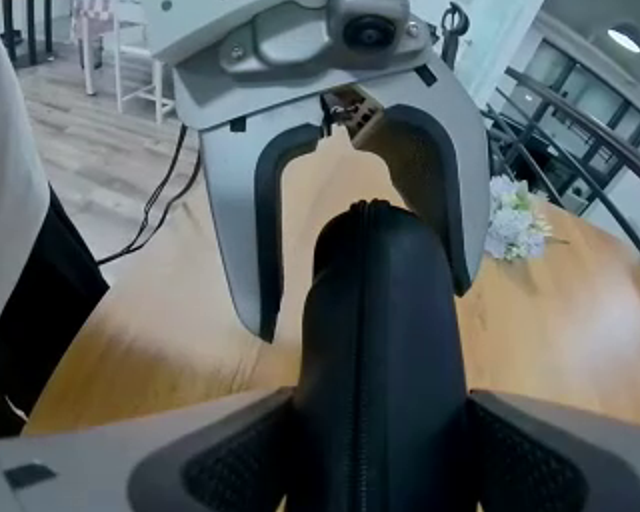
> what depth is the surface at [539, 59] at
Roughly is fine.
3.3 metres
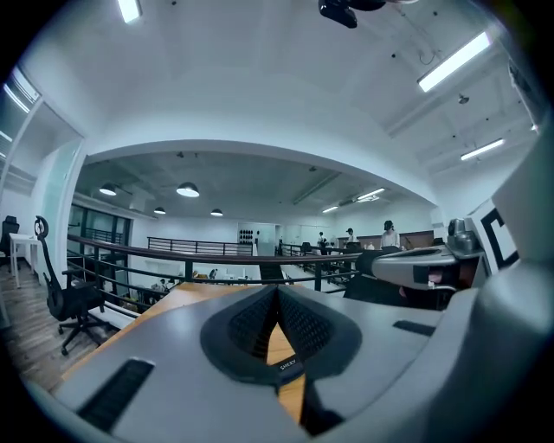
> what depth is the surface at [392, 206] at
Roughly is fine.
3.6 metres
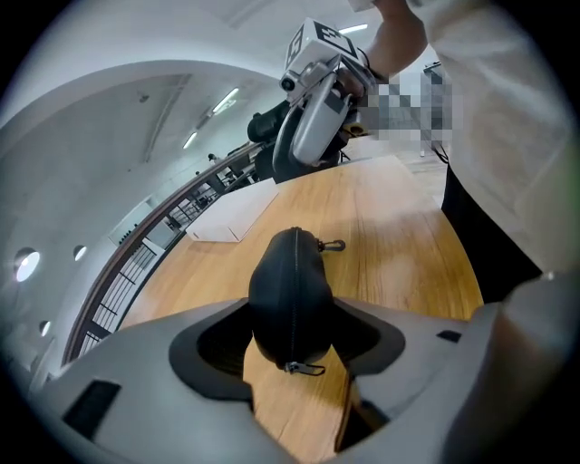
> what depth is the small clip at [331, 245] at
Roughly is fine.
0.2 metres
